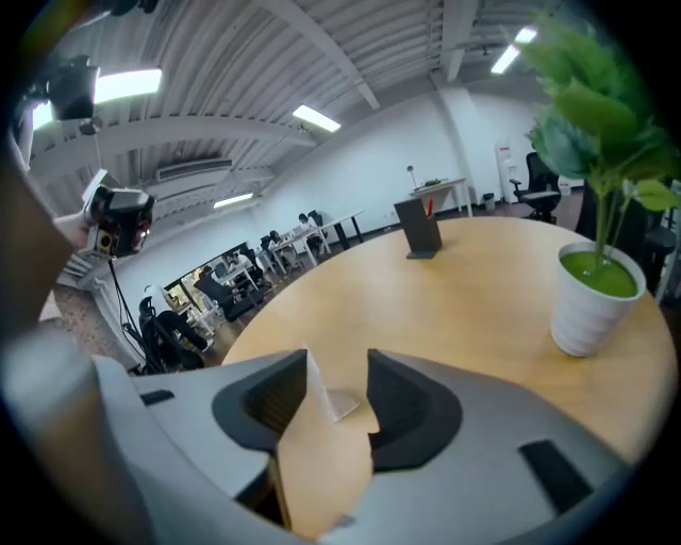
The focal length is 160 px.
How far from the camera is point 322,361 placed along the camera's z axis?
0.835ft

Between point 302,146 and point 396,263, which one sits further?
point 302,146

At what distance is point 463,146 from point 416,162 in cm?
103.7

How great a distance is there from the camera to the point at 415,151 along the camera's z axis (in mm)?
2791

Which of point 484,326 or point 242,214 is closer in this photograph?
point 484,326

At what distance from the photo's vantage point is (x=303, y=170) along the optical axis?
4007mm

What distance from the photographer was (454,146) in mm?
2383

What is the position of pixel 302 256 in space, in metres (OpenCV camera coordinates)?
(-1.272, -0.505, 5.537)

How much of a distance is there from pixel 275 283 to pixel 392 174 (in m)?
3.897

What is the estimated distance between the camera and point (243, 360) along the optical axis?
0.334m

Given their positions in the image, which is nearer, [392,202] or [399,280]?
[399,280]

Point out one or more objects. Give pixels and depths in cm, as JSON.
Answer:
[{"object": "card stand", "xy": [344, 405], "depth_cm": 17.1}]

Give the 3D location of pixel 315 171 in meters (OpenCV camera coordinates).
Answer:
(-0.632, -2.658, 3.909)

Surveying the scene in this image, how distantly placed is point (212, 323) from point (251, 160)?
4.225m

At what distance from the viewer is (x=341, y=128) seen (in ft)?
10.041

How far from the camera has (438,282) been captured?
305mm

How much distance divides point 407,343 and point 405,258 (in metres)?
0.306

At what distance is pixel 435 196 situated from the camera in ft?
10.139
